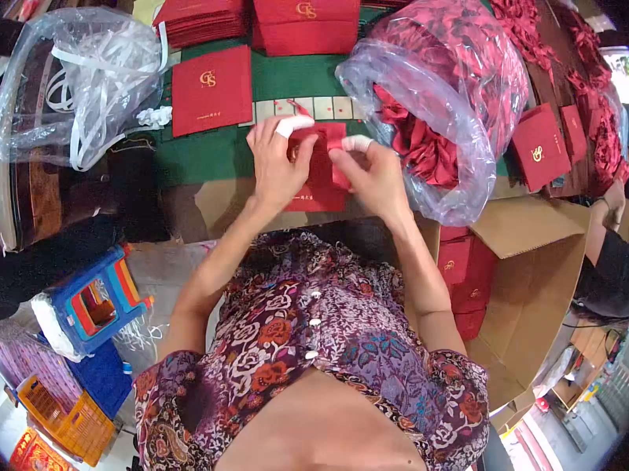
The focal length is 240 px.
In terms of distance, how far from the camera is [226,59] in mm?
302

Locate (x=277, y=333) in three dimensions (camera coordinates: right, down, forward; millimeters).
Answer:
(-39, 105, 241)

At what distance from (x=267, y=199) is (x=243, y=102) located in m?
0.17

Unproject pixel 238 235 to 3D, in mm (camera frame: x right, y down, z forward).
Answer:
(-106, 0, 329)

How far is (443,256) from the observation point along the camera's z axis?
2.047ft

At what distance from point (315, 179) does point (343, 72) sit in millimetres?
182

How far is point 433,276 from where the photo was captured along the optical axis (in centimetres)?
33.5

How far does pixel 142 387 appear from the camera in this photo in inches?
7.51

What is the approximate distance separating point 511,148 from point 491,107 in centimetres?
17.6

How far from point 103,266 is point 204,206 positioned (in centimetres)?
73.9

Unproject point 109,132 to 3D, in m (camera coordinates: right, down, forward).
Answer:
(-0.300, -0.153, 0.238)

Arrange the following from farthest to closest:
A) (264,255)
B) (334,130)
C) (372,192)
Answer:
(264,255) → (334,130) → (372,192)

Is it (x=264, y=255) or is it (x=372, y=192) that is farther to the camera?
(x=264, y=255)

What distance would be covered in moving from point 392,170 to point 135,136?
0.45 metres

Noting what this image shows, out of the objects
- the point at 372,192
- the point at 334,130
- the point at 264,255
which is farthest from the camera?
the point at 264,255

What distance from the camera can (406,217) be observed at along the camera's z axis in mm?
288

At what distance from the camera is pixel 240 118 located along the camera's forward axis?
13.24 inches

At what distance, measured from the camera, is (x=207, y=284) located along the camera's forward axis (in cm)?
33.3

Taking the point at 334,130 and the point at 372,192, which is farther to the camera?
the point at 334,130

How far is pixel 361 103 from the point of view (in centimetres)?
33.8

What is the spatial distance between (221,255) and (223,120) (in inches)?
8.39

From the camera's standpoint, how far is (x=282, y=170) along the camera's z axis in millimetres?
291
